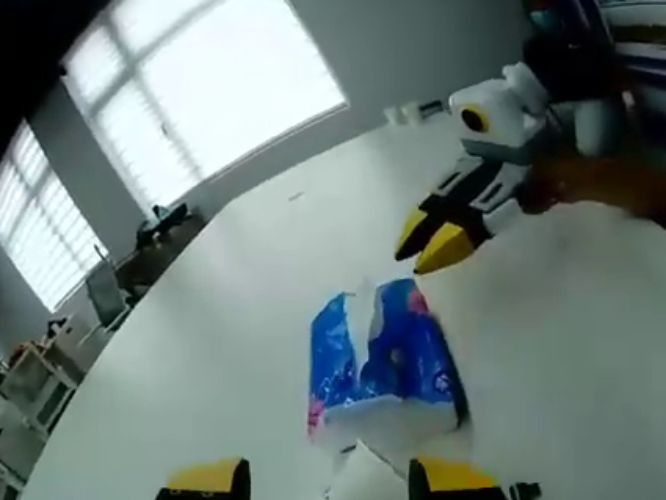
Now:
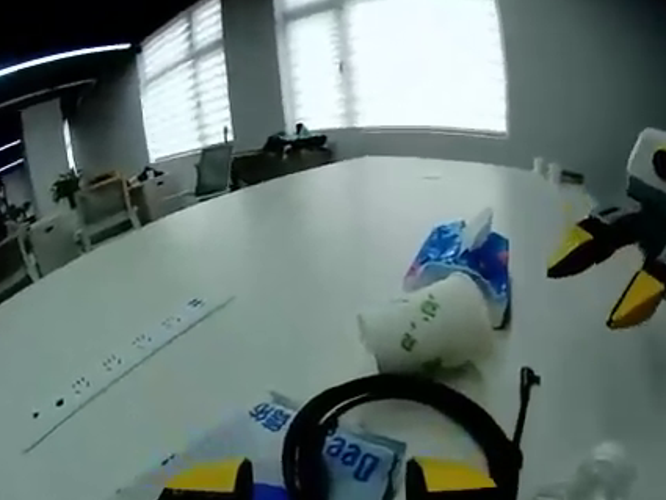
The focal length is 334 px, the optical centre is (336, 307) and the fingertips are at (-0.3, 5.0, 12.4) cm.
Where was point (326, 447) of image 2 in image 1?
out of view
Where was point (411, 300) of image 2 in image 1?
out of view
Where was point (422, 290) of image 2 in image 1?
out of view
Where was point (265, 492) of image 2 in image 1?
out of view
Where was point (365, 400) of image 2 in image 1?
out of view
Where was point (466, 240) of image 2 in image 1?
[357, 341]
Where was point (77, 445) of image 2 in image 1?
out of view
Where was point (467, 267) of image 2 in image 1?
[375, 394]
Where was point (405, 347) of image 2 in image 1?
out of view
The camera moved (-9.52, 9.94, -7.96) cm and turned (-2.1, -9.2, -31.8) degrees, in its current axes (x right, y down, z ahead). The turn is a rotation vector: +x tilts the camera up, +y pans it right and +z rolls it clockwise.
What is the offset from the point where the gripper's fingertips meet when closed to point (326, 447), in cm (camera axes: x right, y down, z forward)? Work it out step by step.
Same point in image 1: out of view, so can't triangulate
Estimated depth ≈ 17.2 cm
Right of the camera ≈ -0.5 cm
Down from the camera ≈ 7.6 cm
From the fingertips = (right, down, depth) - fingertips = (-0.5, 7.6, 17.2) - (-0.3, 5.0, 12.4) = (-0.2, 2.6, 4.8) cm
Between the fingers? no
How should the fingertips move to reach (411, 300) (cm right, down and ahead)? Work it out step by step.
Same point in image 1: out of view, so can't triangulate
Estimated depth ≈ 23.0 cm
Right of the camera = (x - centre x) · depth / focal length = (411 - 336) · 23.0 / 334 = 5.2 cm
Down from the camera = (y - centre y) · depth / focal length = (300 - 307) · 23.0 / 334 = -0.5 cm
From the fingertips = (right, down, depth) - fingertips = (5.2, -0.5, 23.0) - (-0.3, 5.0, 12.4) = (5.5, -5.5, 10.6) cm
Between the fingers? no
